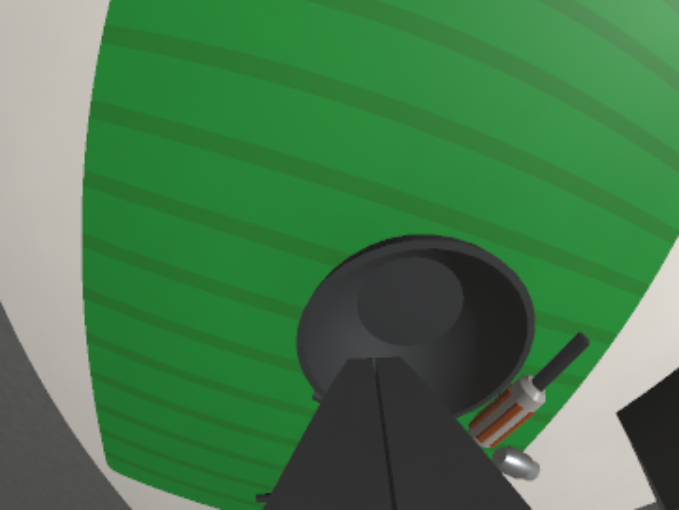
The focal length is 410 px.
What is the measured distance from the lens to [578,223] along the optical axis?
0.148 metres

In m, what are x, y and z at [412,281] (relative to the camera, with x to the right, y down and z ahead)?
(0.029, 0.010, 0.160)

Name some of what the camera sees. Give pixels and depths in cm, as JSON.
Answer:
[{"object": "plug", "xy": [516, 463], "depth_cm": 20.1}, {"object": "bowl", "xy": [422, 317], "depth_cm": 16.7}, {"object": "screwdriver", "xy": [521, 398], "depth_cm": 17.3}]

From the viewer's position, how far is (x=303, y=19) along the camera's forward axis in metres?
0.120

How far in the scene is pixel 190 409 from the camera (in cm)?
21.0

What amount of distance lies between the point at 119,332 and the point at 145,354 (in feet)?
0.059

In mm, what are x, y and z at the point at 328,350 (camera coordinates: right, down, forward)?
(-5, 38, 159)

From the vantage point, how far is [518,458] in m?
0.202

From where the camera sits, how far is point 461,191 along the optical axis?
0.146 metres

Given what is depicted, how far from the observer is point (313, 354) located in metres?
0.149

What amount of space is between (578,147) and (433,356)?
106 mm

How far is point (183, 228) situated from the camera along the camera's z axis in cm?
15.8

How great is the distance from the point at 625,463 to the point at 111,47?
407 mm

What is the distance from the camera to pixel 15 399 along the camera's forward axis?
67.23 inches
